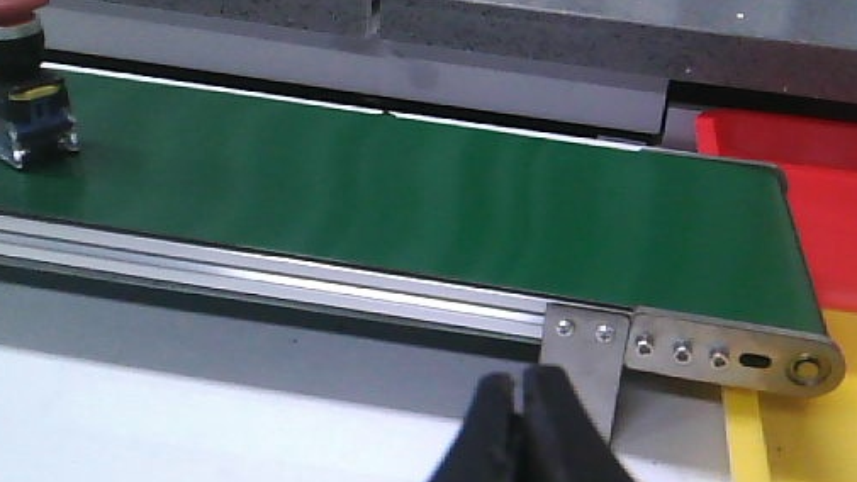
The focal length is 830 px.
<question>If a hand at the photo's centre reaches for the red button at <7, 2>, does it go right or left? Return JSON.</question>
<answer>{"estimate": "left"}</answer>
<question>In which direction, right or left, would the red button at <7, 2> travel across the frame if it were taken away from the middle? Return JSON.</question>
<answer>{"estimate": "left"}</answer>
